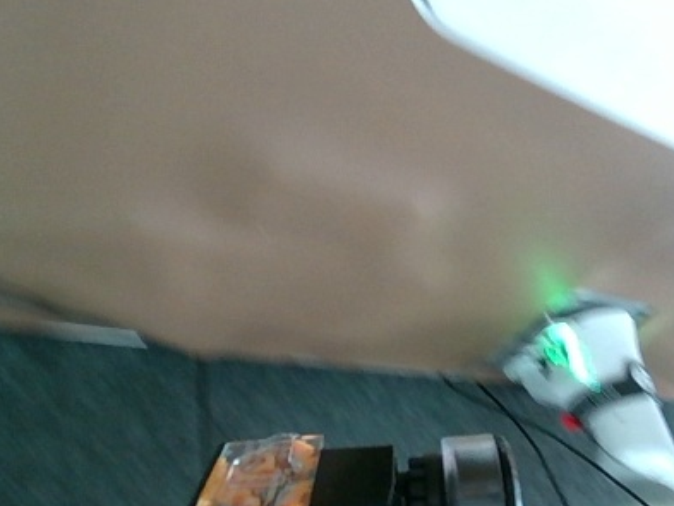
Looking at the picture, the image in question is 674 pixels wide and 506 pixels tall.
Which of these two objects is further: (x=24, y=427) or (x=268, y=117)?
(x=24, y=427)

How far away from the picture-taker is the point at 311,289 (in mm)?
817

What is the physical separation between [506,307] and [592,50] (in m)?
0.601

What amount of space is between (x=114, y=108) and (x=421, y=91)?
0.253 metres

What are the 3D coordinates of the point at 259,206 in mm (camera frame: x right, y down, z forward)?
(-75, -45, 681)

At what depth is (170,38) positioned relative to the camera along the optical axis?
0.517 meters

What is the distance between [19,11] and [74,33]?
35 millimetres

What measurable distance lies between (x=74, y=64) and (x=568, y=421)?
791 mm

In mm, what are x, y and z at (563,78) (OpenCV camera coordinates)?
(135, -104, 393)

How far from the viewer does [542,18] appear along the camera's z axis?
355mm

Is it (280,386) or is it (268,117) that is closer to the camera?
(268,117)

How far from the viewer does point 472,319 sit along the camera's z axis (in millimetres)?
952

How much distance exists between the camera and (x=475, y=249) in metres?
0.799

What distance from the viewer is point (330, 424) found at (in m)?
0.942

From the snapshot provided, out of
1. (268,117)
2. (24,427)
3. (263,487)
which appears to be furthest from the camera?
(24,427)

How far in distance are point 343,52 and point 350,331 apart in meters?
0.465

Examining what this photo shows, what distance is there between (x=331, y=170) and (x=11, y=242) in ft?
1.035

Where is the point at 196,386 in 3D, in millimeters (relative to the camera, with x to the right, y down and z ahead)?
(-179, 173, 866)

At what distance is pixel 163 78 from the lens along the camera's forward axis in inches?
21.44

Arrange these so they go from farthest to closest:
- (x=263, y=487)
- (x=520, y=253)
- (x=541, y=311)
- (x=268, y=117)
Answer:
(x=541, y=311)
(x=520, y=253)
(x=268, y=117)
(x=263, y=487)

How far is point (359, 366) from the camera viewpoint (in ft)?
3.334

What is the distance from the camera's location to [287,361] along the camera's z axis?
0.962 meters

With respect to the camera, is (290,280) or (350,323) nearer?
(290,280)
